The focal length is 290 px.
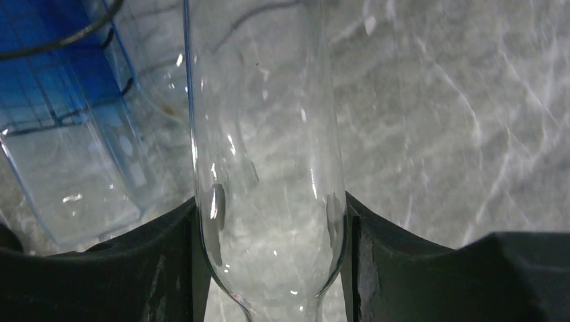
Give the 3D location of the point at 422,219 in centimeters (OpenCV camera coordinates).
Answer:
(9.8, 4.5, 21.6)

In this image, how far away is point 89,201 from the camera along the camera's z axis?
0.613 ft

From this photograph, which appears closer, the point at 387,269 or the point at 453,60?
the point at 387,269

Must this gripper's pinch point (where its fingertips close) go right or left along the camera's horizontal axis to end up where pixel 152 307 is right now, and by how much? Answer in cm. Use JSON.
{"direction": "left", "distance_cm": 3.1}

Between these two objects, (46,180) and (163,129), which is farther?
(163,129)

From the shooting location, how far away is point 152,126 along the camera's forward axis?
0.803 ft

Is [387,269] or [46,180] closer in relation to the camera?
[387,269]

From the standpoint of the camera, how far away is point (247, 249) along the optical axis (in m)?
0.19

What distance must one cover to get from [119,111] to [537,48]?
30.0 cm

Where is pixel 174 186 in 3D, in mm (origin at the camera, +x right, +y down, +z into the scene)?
(-101, 23, 253)

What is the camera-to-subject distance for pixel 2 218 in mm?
306

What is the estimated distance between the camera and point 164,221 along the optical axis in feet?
0.33

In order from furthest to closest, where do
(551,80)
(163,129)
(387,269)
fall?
(163,129) → (551,80) → (387,269)

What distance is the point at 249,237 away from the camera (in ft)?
0.64

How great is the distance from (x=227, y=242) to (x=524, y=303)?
17.8cm

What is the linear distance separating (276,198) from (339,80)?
0.09 m

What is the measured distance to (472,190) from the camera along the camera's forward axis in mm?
204

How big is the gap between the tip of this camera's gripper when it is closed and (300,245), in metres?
0.06

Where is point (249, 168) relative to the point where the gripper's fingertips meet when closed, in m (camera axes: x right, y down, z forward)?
(-0.022, -0.013, 0.049)

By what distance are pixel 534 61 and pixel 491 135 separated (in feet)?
0.16

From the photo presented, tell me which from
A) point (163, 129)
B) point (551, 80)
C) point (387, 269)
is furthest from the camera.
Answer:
point (163, 129)

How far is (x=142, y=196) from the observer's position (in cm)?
26.3

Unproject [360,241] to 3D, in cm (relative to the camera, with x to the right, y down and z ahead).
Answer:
(2.4, 2.8, 9.9)

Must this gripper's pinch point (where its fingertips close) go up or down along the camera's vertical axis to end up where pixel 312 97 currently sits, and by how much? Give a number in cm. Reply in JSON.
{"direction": "up", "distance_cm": 6.1}

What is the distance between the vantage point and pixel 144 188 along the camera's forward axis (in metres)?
0.26

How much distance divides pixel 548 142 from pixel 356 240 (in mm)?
172

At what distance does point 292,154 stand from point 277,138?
1.5 cm
